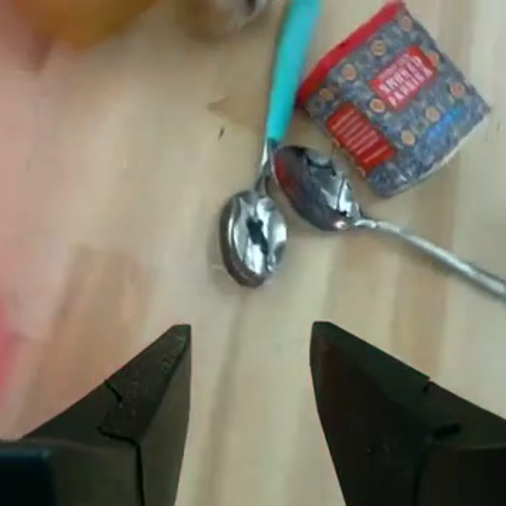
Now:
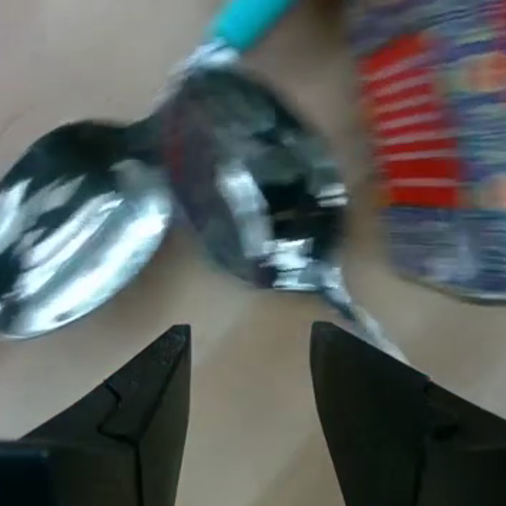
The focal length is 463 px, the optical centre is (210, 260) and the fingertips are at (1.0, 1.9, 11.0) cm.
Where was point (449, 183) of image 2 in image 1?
[384, 148]
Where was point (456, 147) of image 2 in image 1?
[380, 134]
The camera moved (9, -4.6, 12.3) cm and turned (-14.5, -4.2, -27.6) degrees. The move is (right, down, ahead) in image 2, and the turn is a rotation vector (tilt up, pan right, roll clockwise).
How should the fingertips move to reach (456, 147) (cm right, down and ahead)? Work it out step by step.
Match in image 1: (380, 134)
Lens distortion: small
Without the rotation = (380, 134) rotated by (14.5, 4.2, 27.6) degrees = (509, 112)
Disparity in x = 509 − 456 = 53 px
Pixels from centre = 509 − 210 = 299 px
Depth = (focal length × move right − pixels from centre × move ahead) ÷ disparity = (463 × 9 − 299 × 12.3) ÷ 53 = (4167 − 3677.7) ÷ 53 = 489.3 ÷ 53 = 9.2 cm
Right of the camera = (x − centre x) × depth ÷ focal length = (456 − 210) × 9.2 ÷ 463 = 4.9 cm
Down from the camera = (y − centre y) × depth ÷ focal length = (147 − 260) × 9.2 ÷ 463 = -2.2 cm
Offset = (right, down, depth) − fingertips = (4.9, -2.2, 9.2) − (1.0, 1.9, 11.0) = (3.9, -4.1, -1.8) cm
Between the fingers? no
